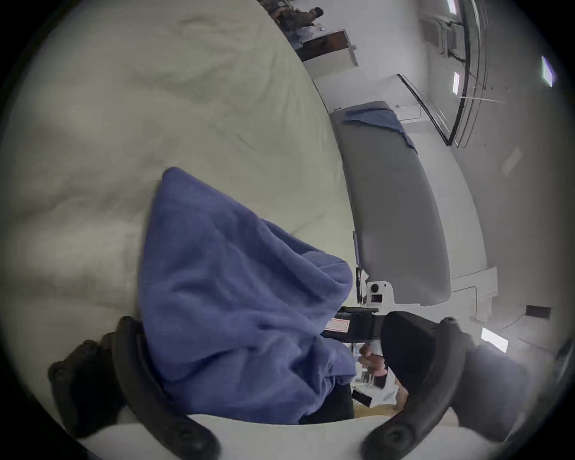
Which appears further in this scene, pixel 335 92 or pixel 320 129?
pixel 335 92

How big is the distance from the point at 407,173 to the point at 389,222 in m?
0.32

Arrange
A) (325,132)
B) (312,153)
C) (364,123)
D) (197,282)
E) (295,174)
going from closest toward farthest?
(197,282)
(295,174)
(312,153)
(325,132)
(364,123)

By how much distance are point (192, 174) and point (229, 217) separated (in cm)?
3.9

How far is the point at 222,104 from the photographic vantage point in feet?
0.40

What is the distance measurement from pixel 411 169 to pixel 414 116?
26.764ft

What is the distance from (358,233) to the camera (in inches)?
34.40

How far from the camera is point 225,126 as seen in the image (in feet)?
0.41

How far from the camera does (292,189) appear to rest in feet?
0.77

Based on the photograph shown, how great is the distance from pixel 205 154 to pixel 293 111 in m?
0.29

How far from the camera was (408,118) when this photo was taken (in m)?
5.26

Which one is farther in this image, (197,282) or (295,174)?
(295,174)

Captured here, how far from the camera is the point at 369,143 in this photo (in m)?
0.94

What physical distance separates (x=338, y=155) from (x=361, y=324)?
3.117ft

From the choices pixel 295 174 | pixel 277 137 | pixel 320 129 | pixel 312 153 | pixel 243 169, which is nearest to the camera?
pixel 243 169

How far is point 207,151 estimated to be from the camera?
0.353 ft

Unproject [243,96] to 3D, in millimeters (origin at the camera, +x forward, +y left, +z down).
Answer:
(152, 51, -153)

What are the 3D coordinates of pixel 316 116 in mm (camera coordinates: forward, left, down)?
(565, -113, -448)

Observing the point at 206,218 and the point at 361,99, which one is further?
the point at 361,99

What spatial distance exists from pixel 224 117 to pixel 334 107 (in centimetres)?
869.6

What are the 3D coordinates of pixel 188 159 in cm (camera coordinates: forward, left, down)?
(9.3, 6.5, -4.6)

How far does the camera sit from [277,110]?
233mm

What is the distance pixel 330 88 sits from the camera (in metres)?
5.43
